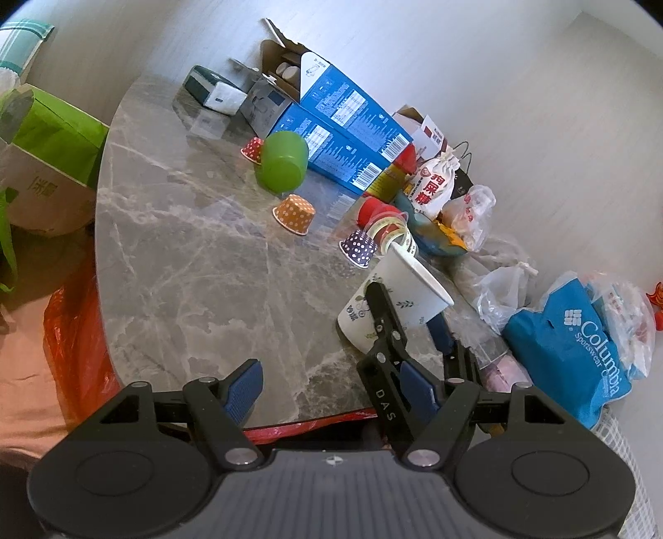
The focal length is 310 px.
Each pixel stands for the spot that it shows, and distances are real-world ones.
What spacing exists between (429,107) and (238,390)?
1.150 metres

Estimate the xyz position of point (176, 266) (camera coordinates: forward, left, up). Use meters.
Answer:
(0.187, 0.103, 0.019)

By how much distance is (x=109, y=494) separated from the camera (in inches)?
1.49

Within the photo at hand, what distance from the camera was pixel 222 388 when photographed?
10.0 cm

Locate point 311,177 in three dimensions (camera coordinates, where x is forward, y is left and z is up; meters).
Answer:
(0.577, 0.039, 0.231)

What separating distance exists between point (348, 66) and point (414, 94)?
0.938 feet

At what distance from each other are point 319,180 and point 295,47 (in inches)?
12.62

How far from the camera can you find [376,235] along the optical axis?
1.578ft

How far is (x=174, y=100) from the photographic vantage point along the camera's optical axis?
42.8 centimetres

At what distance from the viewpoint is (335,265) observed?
0.352 meters

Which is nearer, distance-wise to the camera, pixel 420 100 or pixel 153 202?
pixel 153 202

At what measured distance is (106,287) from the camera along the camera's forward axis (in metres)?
0.138

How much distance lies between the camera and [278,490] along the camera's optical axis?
0.049 m

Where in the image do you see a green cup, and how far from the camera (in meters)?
(281, 162), 0.364 meters

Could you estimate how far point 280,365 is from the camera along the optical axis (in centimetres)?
19.1

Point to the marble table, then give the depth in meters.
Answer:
(186, 270), 0.191 meters

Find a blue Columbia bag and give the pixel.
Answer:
[572,344]

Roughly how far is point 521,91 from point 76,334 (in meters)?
1.588

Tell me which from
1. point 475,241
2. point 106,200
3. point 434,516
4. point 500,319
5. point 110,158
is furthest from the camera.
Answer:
point 475,241

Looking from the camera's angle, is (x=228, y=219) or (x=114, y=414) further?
(x=228, y=219)
